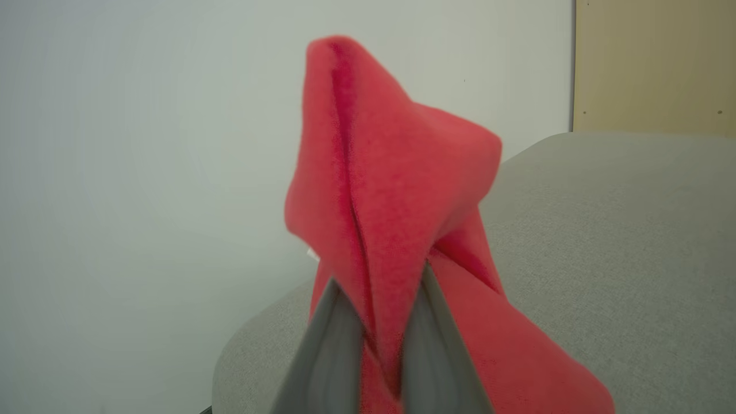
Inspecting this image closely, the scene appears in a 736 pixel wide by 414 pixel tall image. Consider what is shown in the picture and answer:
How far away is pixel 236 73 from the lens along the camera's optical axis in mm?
510

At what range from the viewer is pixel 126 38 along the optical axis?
402 mm

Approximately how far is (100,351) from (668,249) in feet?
2.880

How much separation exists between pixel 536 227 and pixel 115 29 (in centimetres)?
66.1

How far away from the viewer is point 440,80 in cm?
84.8

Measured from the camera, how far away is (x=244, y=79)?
521 millimetres

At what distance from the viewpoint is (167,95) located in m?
0.457

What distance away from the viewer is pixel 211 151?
1.717ft

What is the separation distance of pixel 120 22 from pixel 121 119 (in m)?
0.140

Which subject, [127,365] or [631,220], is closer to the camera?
[631,220]

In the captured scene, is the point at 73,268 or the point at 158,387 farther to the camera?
the point at 158,387

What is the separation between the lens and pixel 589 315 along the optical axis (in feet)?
0.824

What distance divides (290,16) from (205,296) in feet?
1.945

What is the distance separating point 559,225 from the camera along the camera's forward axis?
0.374 meters

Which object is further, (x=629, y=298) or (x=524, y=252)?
(x=524, y=252)

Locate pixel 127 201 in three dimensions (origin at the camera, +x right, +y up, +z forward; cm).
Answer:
(-41.0, 0.5, 46.5)

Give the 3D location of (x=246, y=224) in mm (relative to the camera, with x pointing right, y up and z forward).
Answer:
(-265, -43, 607)

